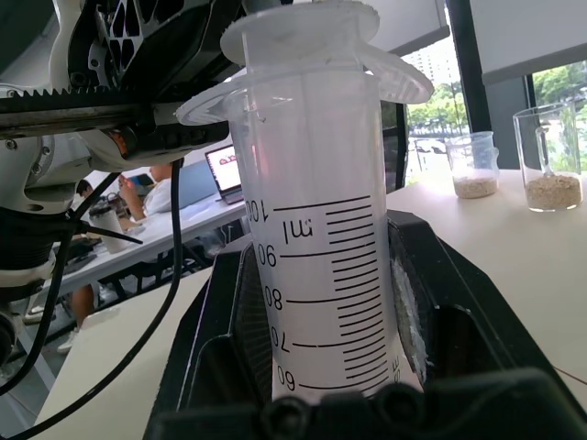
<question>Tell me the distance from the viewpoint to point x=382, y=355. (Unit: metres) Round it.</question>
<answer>Approx. 0.08 m</answer>
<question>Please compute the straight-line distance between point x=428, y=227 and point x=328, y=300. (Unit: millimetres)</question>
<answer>Approx. 27 mm</answer>
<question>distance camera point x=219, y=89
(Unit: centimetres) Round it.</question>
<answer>Approx. 8 cm</answer>
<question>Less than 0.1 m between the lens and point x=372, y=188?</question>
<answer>Yes</answer>
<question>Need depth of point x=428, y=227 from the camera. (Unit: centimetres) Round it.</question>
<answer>Approx. 8 cm</answer>
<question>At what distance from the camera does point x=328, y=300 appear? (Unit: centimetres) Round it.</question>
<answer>Approx. 8 cm</answer>
